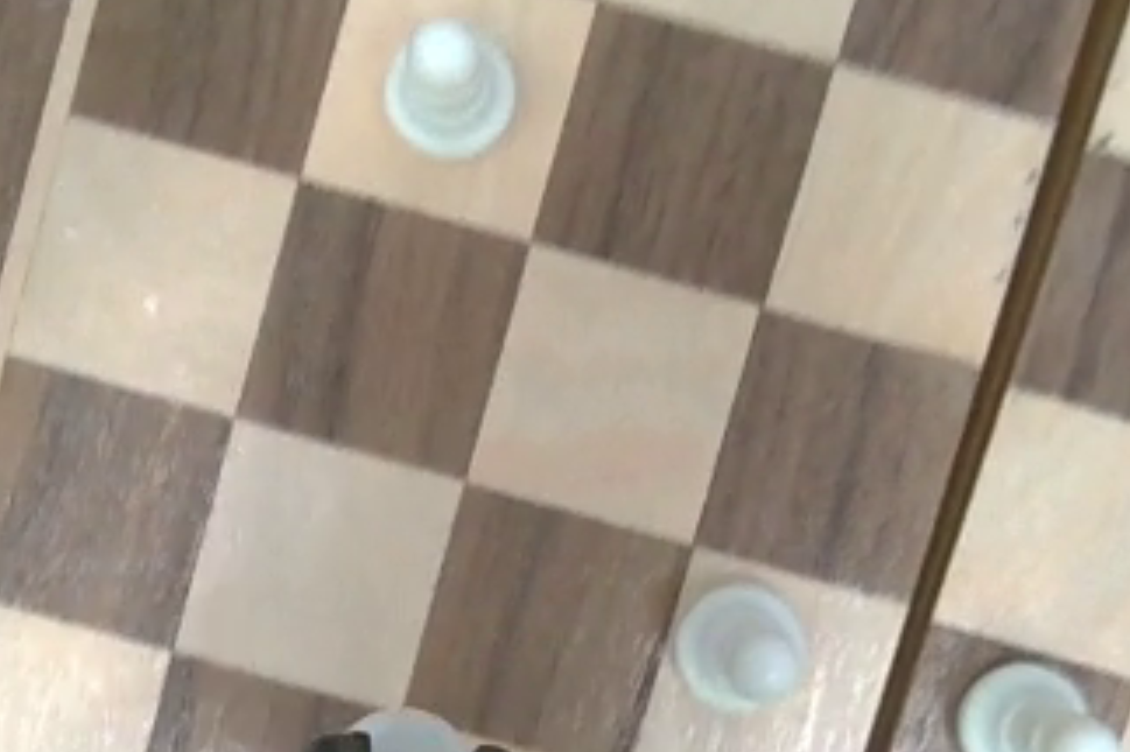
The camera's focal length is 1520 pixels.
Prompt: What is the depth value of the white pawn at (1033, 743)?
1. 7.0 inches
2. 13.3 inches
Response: 1

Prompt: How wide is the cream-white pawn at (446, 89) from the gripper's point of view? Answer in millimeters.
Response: 16 millimeters

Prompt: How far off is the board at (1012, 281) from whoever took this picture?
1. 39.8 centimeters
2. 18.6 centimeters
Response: 2

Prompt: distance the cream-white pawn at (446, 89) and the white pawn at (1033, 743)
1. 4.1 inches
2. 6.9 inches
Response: 1

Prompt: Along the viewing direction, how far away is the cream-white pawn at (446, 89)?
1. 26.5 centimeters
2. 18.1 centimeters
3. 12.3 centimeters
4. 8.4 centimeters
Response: 2

